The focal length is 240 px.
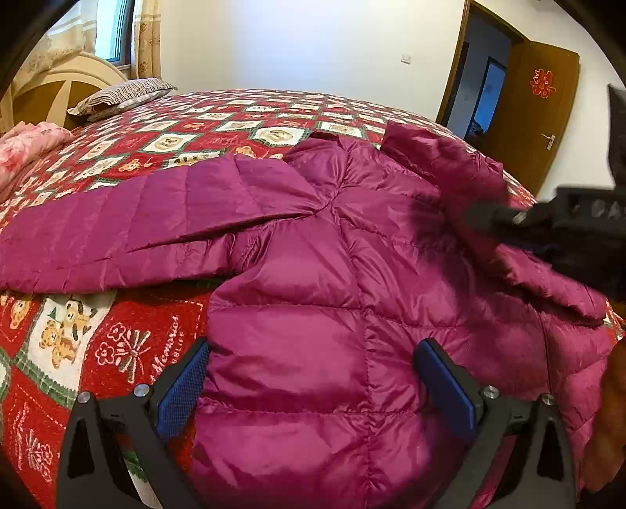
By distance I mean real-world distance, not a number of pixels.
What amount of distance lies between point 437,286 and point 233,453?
0.133 meters

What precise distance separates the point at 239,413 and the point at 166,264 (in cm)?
8.4

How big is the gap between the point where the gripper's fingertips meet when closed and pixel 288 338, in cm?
3.9

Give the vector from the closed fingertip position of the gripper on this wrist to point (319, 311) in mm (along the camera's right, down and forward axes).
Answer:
(2, -16, -25)

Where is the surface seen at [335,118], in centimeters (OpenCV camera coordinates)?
(4.4, -32.1, 44.7)

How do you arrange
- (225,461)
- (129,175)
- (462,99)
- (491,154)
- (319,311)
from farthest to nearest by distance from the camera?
(462,99), (491,154), (129,175), (319,311), (225,461)

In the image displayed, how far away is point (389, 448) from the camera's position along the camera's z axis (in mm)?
74

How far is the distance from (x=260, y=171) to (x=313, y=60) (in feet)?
5.930

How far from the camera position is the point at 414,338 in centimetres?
10.8

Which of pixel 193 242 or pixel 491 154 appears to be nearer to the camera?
pixel 193 242

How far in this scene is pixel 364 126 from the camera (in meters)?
0.431

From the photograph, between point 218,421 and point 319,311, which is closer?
point 218,421

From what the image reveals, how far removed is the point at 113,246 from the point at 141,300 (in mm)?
49

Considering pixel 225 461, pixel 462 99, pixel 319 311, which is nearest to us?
pixel 225 461

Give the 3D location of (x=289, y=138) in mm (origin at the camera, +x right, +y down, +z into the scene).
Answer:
(-35, -185, 309)

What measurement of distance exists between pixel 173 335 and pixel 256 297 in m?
0.049

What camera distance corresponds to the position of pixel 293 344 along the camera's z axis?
3.64 inches

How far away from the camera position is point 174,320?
10.7 centimetres

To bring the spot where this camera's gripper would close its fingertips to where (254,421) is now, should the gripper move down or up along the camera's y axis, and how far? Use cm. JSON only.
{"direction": "down", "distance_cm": 2.1}

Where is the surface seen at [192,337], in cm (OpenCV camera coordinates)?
(-5.9, 3.3, 10.4)

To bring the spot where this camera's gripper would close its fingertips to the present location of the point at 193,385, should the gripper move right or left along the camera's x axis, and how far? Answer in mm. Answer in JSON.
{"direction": "left", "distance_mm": 47}

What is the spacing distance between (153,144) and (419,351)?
438mm

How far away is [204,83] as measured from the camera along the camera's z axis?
1.294m

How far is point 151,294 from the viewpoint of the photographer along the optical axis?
11.4 cm

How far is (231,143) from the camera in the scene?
0.291m

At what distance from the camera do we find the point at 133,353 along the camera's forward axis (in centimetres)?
9.1
